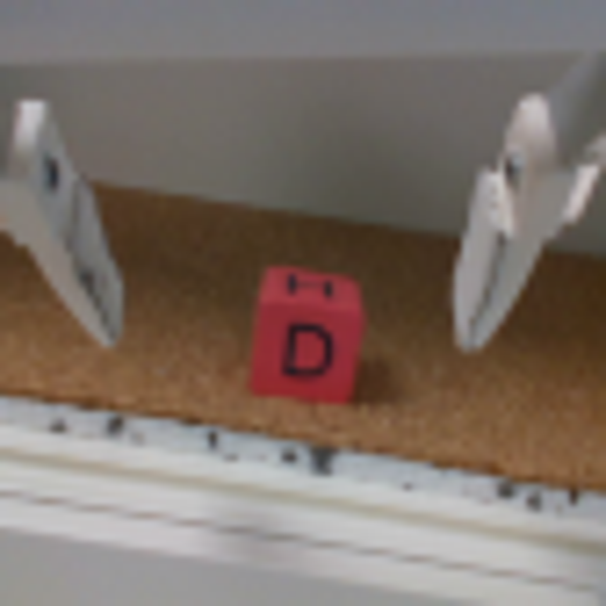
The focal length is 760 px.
In this image, the depth of the pink block at column 313, row 335 is roughly 24.7 centimeters.
The camera's distance to point column 349, row 450 comes out to 23.3 centimeters.
The depth of point column 54, row 357 is 26.2 centimeters.
Seen from the camera, point column 169, row 90 lies at a depth of 51.4 centimeters.
Between point column 450, row 263 and point column 284, row 486, the one lying at greater depth is point column 450, row 263.
